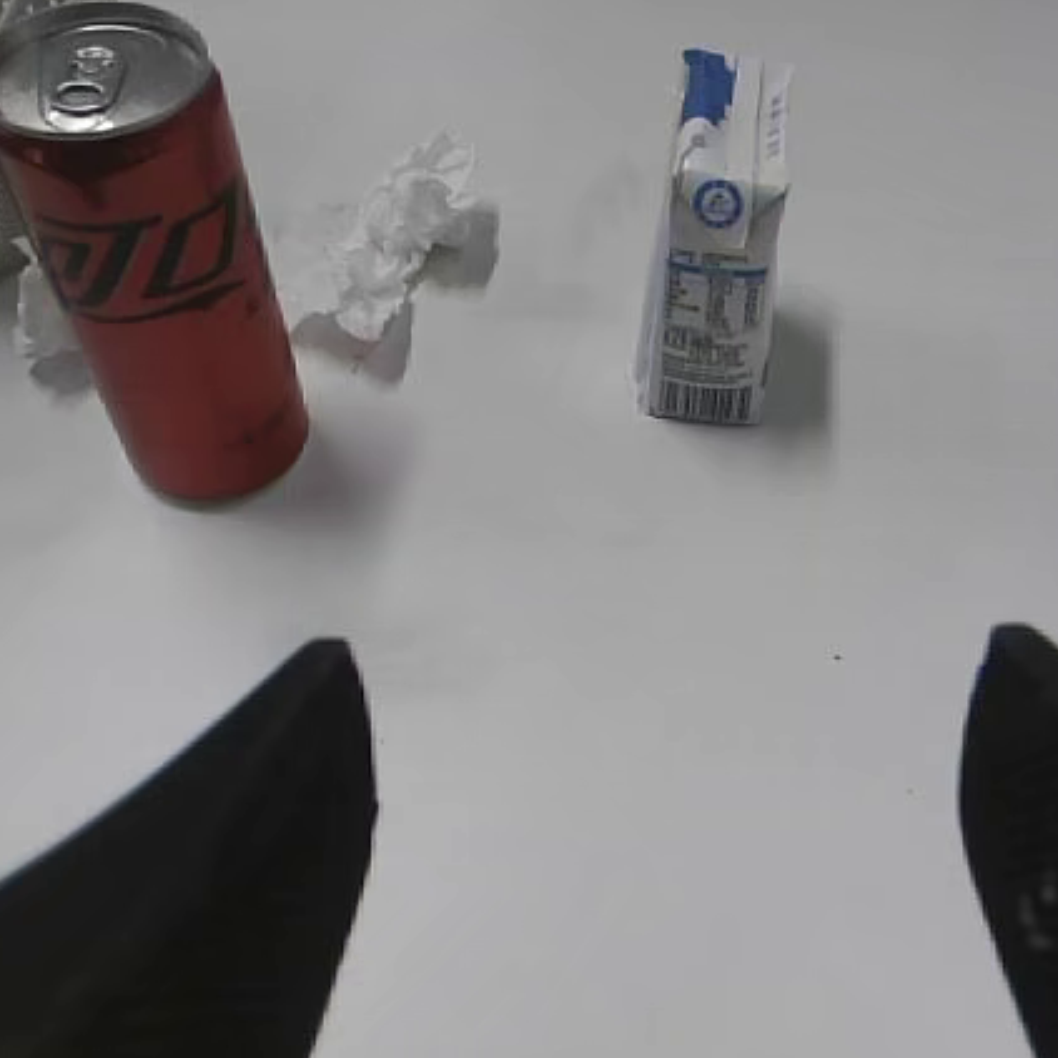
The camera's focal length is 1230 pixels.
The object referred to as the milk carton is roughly 4.6 in long.
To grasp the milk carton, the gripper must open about 1.3 in.
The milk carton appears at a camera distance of 14.1 in.
